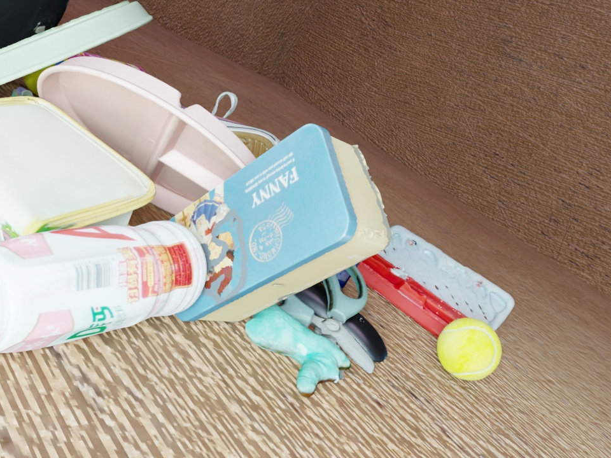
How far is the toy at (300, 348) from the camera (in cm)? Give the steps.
Opposite edges: (266, 308), (335, 382)
True size across the view ≈ 8.1 cm
Apparent size = √((335 - 266)² + (382 - 308)²) = 101 px
Focal length ≈ 580 px
Depth = focal length × true size / apparent size = 580 × 8.1 / 101 = 46.5 cm
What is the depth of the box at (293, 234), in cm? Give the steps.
Opposite edges: (177, 314), (384, 211)
True size across the view ≈ 16.6 cm
Apparent size = √((384 - 177)² + (314 - 211)²) = 231 px
Depth = focal length × true size / apparent size = 580 × 16.6 / 231 = 41.7 cm
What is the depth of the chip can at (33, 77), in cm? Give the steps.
Opposite edges: (11, 95), (136, 65)
True size across the view ≈ 18.7 cm
Apparent size = √((136 - 11)² + (95 - 65)²) = 129 px
Depth = focal length × true size / apparent size = 580 × 18.7 / 129 = 84.1 cm
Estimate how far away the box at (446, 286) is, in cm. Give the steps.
Opposite edges: (379, 253), (495, 330)
True size across the view ≈ 18.5 cm
Apparent size = √((495 - 379)² + (330 - 253)²) = 139 px
Depth = focal length × true size / apparent size = 580 × 18.5 / 139 = 77.2 cm
